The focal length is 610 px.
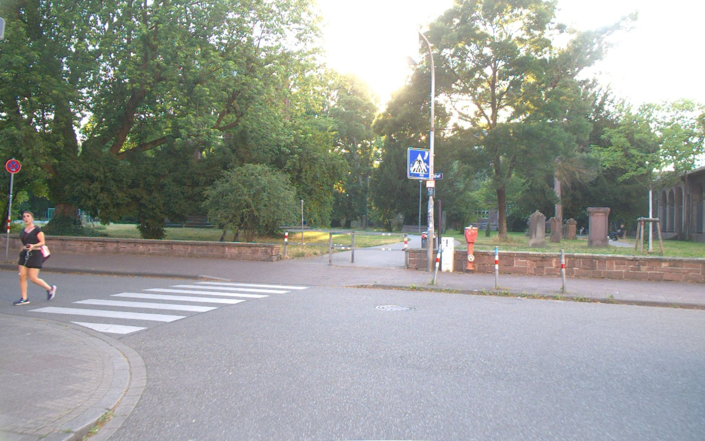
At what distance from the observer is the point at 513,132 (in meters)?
31.2

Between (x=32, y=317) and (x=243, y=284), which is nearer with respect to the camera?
(x=32, y=317)

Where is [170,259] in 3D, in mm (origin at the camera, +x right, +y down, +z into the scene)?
(-5802, 1170, 19438)

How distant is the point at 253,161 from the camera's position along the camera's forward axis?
23603 millimetres

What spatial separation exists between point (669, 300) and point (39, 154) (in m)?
21.5

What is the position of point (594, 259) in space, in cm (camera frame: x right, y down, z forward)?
(650, 99, 1622)

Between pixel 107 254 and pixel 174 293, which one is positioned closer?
pixel 174 293

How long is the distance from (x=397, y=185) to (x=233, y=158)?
37.3 meters

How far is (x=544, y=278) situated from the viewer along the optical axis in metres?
15.2

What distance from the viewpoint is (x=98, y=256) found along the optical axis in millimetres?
20372

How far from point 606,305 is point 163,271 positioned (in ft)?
37.8

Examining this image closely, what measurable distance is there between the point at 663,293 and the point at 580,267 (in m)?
3.43

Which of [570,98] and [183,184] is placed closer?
[183,184]

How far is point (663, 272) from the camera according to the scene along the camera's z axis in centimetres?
1563

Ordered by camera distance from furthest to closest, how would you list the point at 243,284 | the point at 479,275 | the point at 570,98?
the point at 570,98 > the point at 479,275 > the point at 243,284

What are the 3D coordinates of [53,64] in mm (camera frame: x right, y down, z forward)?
(-11659, -5798, 23802)

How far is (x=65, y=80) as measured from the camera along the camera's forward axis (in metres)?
23.0

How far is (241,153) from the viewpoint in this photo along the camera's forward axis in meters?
23.6

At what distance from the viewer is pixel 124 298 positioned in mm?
11644

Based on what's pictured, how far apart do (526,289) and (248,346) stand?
26.4 ft

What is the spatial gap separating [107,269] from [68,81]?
25.6 feet

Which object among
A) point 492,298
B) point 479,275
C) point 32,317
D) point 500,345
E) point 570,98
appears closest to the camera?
point 500,345

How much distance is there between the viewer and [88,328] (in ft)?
28.7
